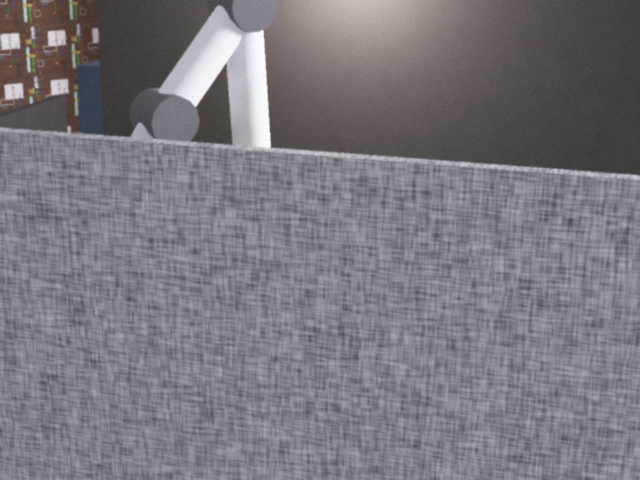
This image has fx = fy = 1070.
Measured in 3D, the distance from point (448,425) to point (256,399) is 0.23 m.
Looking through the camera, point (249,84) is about 1.63 m away.
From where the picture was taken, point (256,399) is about 1.27 m away.
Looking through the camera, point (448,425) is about 1.21 m away.
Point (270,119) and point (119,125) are 0.35 m apart.
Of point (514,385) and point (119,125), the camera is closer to point (514,385).
